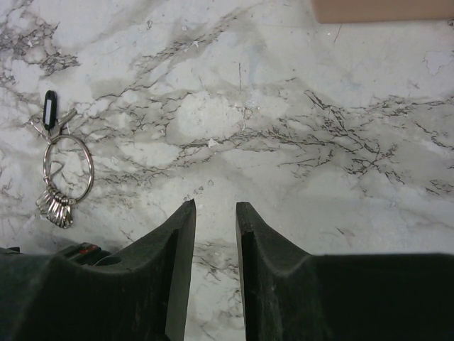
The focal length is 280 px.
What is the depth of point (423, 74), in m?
0.188
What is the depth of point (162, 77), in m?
0.271
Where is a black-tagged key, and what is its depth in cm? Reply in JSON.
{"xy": [50, 116], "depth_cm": 33.3}
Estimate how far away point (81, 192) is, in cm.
33.5
